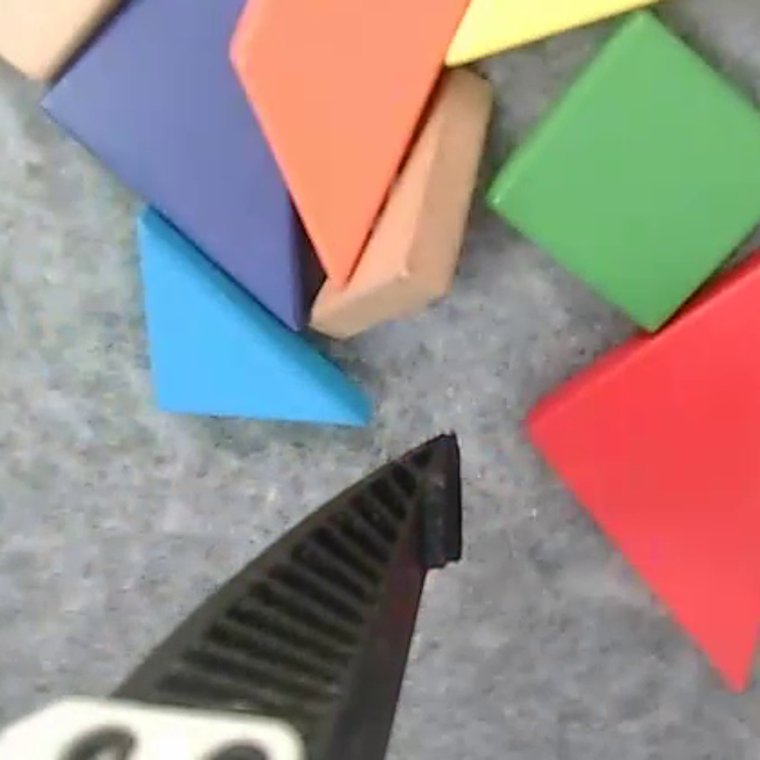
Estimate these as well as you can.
The side of the image the red triangle at [713, 408] must move toward to reach the orange parallelogram is the left.
In image terms, the vertical direction the dark blue triangle at [172, 116] must move to reach the light blue triangle at [218, 350] is down.
direction to move the red triangle at [713, 408] to reach the dark blue triangle at [172, 116], left or right: left
